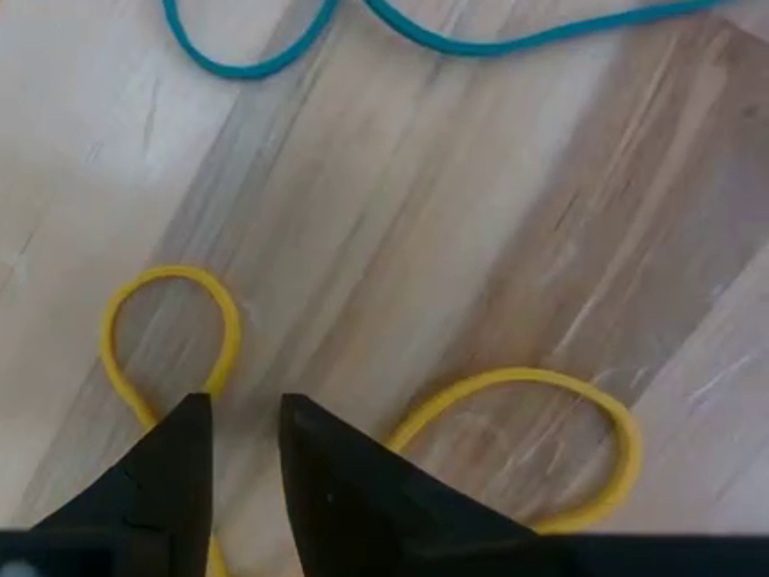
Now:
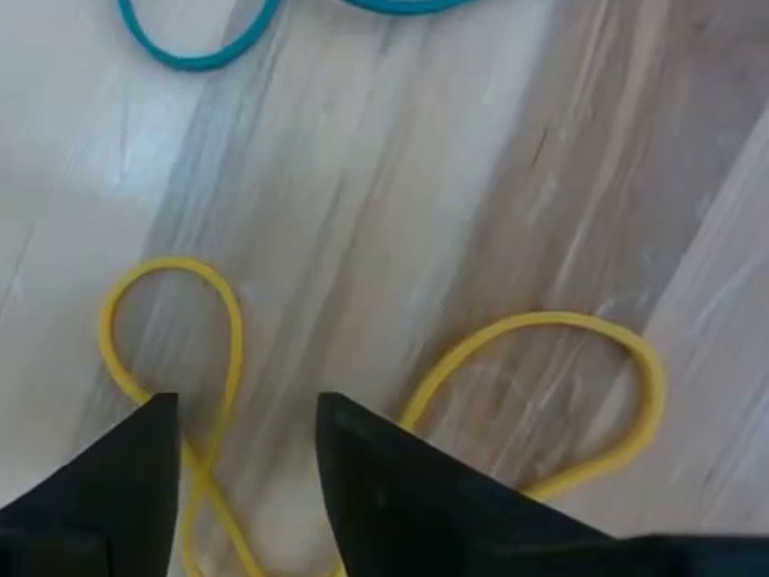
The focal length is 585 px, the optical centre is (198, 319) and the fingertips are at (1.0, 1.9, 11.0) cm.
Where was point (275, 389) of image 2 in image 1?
[264, 409]
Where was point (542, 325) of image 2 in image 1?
[537, 383]
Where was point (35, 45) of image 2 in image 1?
[68, 32]
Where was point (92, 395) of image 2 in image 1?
[81, 392]
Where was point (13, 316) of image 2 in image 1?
[13, 299]
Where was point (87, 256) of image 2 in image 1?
[95, 252]
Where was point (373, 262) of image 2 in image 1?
[383, 297]
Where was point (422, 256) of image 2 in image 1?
[430, 299]
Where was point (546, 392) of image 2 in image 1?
[529, 448]
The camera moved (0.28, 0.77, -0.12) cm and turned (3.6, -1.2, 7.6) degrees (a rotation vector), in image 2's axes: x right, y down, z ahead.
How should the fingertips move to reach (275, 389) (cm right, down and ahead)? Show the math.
In image 1: (264, 409)
Lens distortion: small
With the camera's turn undone = (264, 409) rotated by (-3.6, 1.2, -7.6) degrees = (291, 437)
Disparity in y = 437 - 389 = 48 px
Pixels from centre = 437 - 319 = 118 px
Depth = (focal length · move down - pixels from centre · move ahead) / disparity = (585 · 0.77 - 118 · (-0.12)) / 48 = (450.45 - (-14.16)) / 48 = 464.61 / 48 = 9.7 cm
Right of the camera = (x - centre x) · depth / focal length = (275 - 198) · 9.7 / 585 = 1.3 cm
Down from the camera = (y - centre y) · depth / focal length = (389 - 319) · 9.7 / 585 = 1.2 cm
From the fingertips = (right, down, depth) - fingertips = (1.3, 1.2, 9.7) - (1.0, 1.9, 11.0) = (0.3, -0.7, -1.3) cm
Would the fingertips close on that exact spot? maybe
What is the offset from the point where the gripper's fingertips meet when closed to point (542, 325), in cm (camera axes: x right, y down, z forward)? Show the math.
In image 1: (537, 383)
Lens distortion: small
With the camera's turn undone = (537, 383) rotated by (-3.6, 1.2, -7.6) degrees = (564, 374)
Disparity in y = 374 - 325 = 49 px
Pixels from centre = 374 - 319 = 55 px
Depth = (focal length · move down - pixels from centre · move ahead) / disparity = (585 · 0.77 - 55 · (-0.12)) / 49 = (450.45 - (-6.6)) / 49 = 457.05 / 49 = 9.3 cm
Right of the camera = (x - centre x) · depth / focal length = (542 - 198) · 9.3 / 585 = 5.5 cm
Down from the camera = (y - centre y) · depth / focal length = (325 - 319) · 9.3 / 585 = 0.1 cm
From the fingertips = (right, down, depth) - fingertips = (5.5, 0.1, 9.3) - (1.0, 1.9, 11.0) = (4.5, -1.8, -1.7) cm
Would the fingertips close on that exact spot? no
